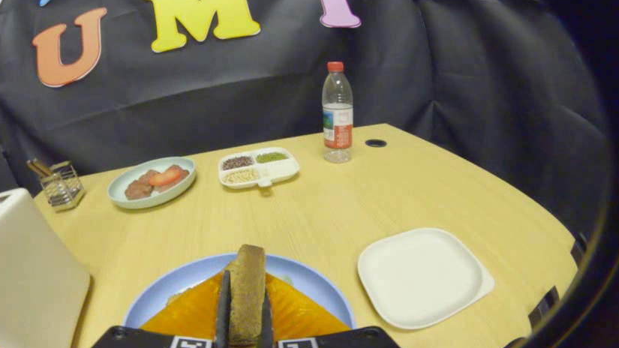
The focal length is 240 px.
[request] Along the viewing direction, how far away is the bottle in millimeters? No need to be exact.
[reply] Around 469 millimetres
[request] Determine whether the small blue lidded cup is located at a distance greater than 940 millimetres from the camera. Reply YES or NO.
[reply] I don't see a small blue lidded cup.
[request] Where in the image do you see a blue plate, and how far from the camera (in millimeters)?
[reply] <318, 286>, 208 millimetres
